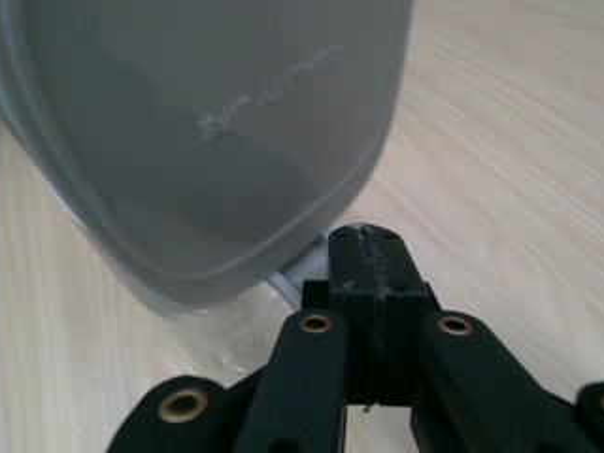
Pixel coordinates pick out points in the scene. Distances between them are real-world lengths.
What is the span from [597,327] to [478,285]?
53 millimetres

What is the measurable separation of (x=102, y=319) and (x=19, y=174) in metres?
0.15

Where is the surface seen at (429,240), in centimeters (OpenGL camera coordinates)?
(6.9, -0.8, -22.0)

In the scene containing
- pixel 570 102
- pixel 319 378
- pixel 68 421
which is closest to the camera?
pixel 319 378

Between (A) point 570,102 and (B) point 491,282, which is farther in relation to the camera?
(A) point 570,102

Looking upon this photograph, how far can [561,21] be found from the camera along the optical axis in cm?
36.6

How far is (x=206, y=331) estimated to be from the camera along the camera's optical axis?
0.20m

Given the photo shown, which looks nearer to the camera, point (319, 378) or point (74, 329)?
point (319, 378)

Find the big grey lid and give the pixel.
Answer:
[193, 121]

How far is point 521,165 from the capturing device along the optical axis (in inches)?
9.86

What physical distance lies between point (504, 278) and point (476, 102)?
155 mm

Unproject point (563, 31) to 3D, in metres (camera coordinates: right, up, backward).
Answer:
(0.235, 0.176, -0.355)

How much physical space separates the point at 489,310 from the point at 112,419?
0.575 ft

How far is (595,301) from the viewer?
18.7 cm

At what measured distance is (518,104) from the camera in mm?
292

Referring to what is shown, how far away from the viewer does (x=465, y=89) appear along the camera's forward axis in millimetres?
310

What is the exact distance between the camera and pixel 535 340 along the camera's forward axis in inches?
7.02

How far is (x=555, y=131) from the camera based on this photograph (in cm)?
26.8
